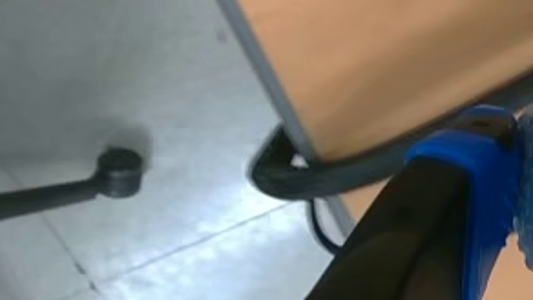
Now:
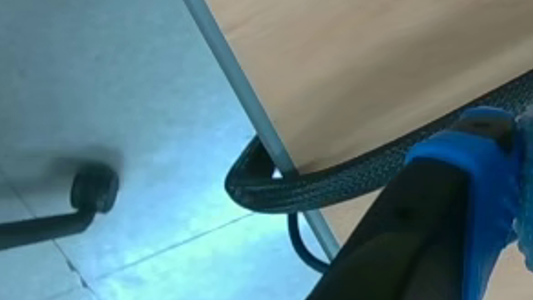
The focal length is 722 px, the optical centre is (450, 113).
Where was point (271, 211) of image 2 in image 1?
[292, 197]
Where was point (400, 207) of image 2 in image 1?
on the gripper
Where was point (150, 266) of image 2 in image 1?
[158, 268]
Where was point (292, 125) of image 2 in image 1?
[316, 114]
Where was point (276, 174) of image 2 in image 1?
[298, 162]
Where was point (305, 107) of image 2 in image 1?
[327, 96]
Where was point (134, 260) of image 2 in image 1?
[141, 262]
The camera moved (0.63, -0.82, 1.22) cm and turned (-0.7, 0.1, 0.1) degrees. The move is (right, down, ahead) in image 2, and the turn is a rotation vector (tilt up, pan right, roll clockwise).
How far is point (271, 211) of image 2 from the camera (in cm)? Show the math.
In image 1: (292, 197)
Lens distortion: small
With the camera's turn undone = (292, 197) rotated by (0.7, -0.1, -0.1) degrees = (291, 188)
Disparity in y = 188 - 211 = -23 px
Pixels from centre = 188 - 113 = 75 px
Depth = (focal length * move down - pixels from centre * move ahead) / disparity = (722 * (-0.82) - 75 * 1.22) / (-23) = (-592.04 - 91.5) / (-23) = -683.54 / (-23) = 29.7 cm
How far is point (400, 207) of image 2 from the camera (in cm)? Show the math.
In image 1: it moves with the camera, so can't triangulate
Estimated depth ~ 9.4 cm
